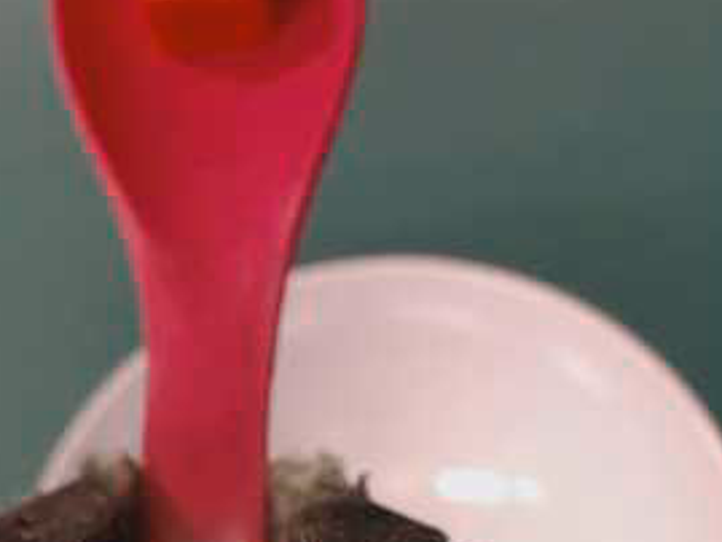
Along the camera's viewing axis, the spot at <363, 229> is 483 millimetres out.
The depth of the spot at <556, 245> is 474 millimetres.
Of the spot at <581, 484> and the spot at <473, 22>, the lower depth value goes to the spot at <581, 484>.
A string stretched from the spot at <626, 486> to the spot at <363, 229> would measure 127 millimetres.
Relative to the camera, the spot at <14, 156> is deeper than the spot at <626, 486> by 121 millimetres.
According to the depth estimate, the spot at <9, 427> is 459 millimetres from the camera.
